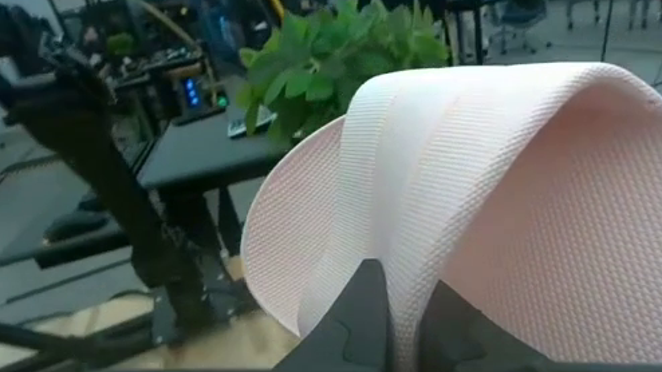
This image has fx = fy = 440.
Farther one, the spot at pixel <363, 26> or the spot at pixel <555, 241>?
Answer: spot at pixel <363, 26>
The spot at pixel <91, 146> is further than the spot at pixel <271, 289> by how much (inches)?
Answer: 12.0
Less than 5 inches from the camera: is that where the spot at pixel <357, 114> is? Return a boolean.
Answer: False
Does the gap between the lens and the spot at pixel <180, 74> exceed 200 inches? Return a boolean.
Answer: False
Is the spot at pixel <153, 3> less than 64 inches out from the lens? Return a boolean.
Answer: False
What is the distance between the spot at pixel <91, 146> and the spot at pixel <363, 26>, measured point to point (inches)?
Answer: 12.3
